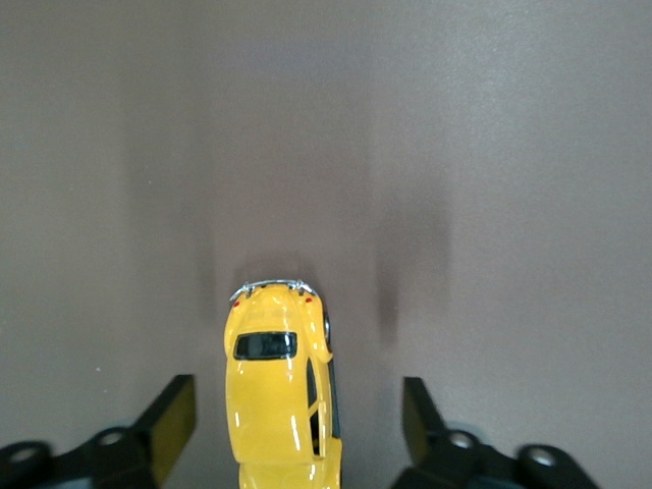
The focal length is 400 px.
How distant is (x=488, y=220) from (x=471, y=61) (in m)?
0.066

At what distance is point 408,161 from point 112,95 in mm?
140

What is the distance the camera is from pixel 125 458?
10.0 centimetres

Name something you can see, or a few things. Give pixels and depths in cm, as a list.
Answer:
- car [277, 402]: 15.2 cm

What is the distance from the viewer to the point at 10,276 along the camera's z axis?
0.198 m

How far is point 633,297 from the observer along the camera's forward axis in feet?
0.526

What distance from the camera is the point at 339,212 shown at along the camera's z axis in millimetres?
173

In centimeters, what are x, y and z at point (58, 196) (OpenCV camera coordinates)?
(-13.2, -2.4, 19.1)

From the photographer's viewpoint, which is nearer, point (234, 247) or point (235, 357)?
point (235, 357)

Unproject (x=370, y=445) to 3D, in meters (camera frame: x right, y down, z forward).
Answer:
(0.019, 0.092, 0.180)

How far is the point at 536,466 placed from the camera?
9.5 centimetres

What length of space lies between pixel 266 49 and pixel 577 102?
13.2cm

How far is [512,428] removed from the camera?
0.560 ft

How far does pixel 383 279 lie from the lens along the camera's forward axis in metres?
0.173

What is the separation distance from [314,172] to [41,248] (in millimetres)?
142

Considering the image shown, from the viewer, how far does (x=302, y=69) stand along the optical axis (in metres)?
0.171

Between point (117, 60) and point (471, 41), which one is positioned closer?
point (471, 41)

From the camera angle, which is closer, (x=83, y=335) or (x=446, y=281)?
(x=446, y=281)
